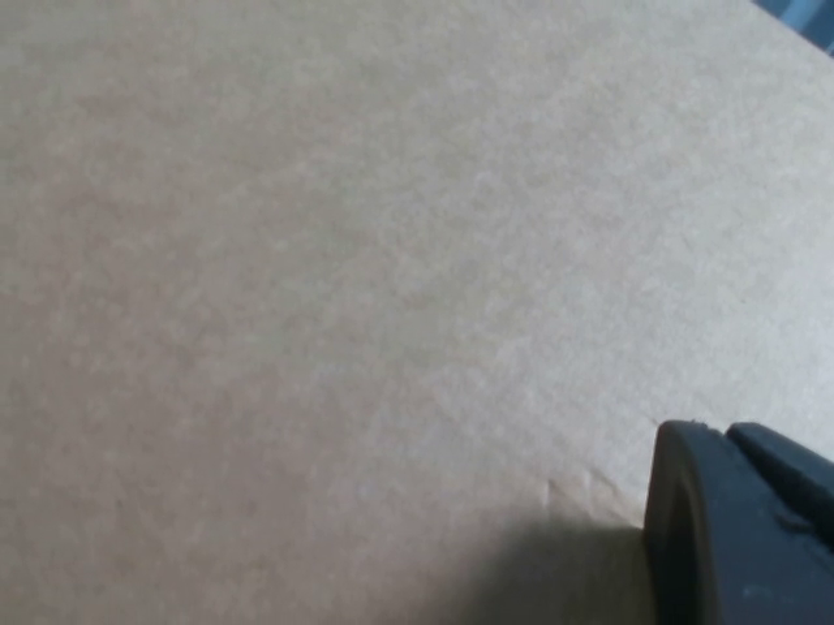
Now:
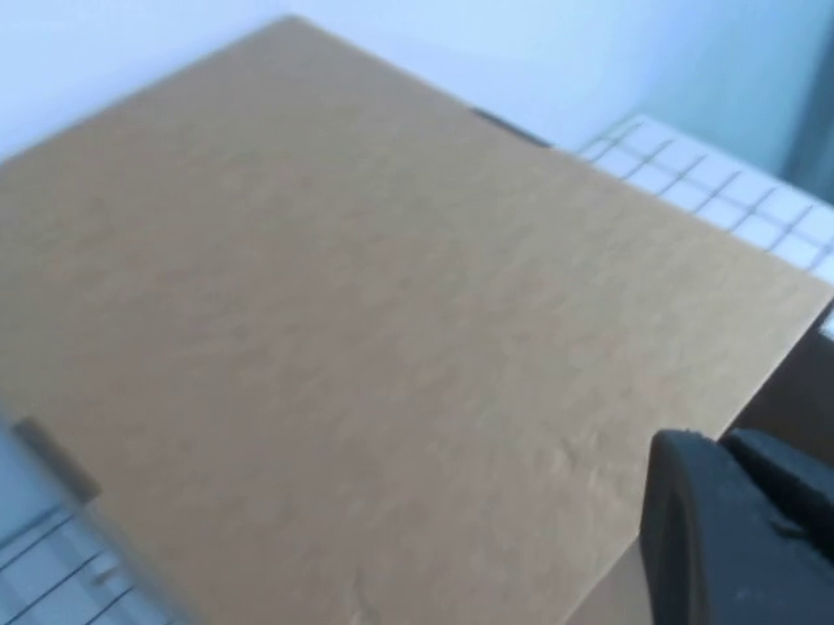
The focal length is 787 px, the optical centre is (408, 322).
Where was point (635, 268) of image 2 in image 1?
[753, 110]
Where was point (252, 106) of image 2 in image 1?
out of view
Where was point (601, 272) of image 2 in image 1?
[703, 105]
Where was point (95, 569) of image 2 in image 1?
out of view
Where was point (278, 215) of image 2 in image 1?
out of view
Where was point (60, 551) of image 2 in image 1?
out of view
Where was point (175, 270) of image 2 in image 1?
out of view
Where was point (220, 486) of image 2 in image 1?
out of view
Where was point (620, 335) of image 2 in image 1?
[747, 212]
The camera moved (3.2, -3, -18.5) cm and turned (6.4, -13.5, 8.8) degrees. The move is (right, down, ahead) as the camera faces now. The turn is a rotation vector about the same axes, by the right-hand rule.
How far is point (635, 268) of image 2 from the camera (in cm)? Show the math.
Same point in image 1: (753, 110)
Lens distortion: small
Corrected for the turn = (753, 110) rotated by (-6.4, 13.5, -8.8) degrees = (952, 109)
Shift in x = 952 - 635 = 317 px
Pixels from centre = 952 - 408 = 544 px
Depth = (focal length * move right - pixels from centre * move ahead) / shift = (787 * 3.2 - 544 * (-18.5)) / 317 = (2518.4 - (-10064)) / 317 = 12582.4 / 317 = 39.7 cm
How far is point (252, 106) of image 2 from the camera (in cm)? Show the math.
Same point in image 1: out of view, so can't triangulate
Depth by eye ≈ 49.2 cm
